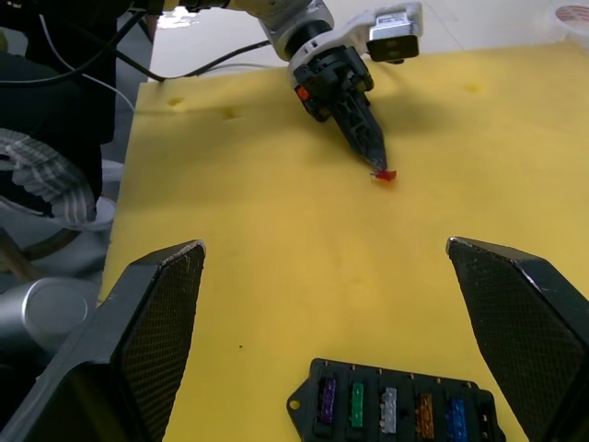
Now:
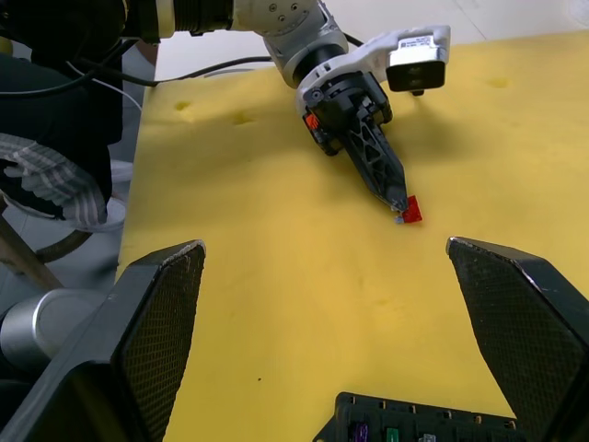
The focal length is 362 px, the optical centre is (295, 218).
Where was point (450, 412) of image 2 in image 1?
[413, 375]
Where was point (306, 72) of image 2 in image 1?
moved
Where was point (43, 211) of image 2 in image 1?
[32, 208]
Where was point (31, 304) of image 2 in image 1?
[20, 291]
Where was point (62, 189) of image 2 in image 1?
[52, 184]
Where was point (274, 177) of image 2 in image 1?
[260, 167]
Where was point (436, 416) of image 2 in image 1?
[400, 377]
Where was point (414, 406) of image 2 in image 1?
[381, 370]
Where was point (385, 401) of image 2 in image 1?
[354, 366]
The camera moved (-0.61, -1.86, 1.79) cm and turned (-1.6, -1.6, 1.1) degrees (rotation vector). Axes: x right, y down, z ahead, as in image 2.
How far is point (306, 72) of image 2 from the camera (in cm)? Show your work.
Same point in image 1: it moved, so can't triangulate
Estimated depth ~ 30.0 cm
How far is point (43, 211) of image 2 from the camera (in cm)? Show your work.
Same point in image 1: (32, 208)
Lens distortion: small
Corrected for the turn = (32, 208) rotated by (1.6, 1.6, -1.1) degrees = (47, 203)
Disparity in y = 203 - 211 = -8 px, too small to triangulate
Estimated depth ~ 76.6 cm
